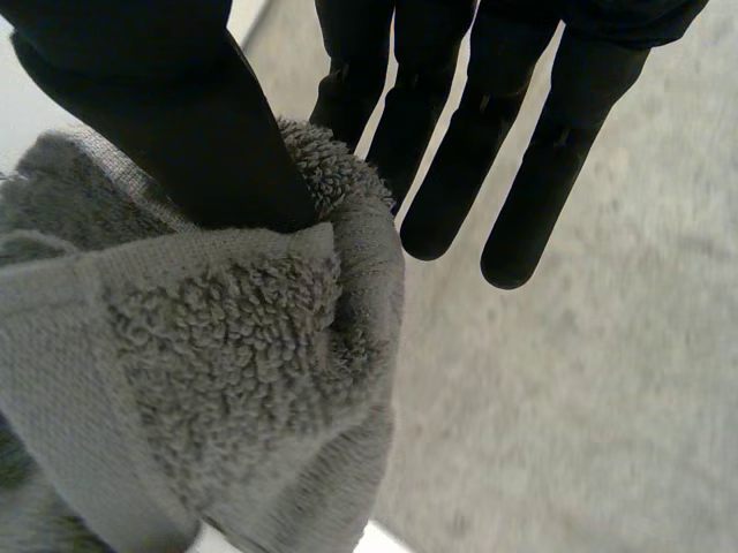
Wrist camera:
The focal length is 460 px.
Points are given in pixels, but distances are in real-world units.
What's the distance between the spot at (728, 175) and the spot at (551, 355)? roughly 12.6 inches
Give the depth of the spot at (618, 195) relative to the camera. Estimated at 24.4 inches.
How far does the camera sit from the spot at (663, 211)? Roughly 23.5 inches.
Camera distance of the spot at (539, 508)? The camera is 23.8 inches from the spot at (539, 508).
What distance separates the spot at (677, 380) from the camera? I'd estimate 22.5 inches.
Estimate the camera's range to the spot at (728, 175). The camera is 22.6 inches from the spot at (728, 175).
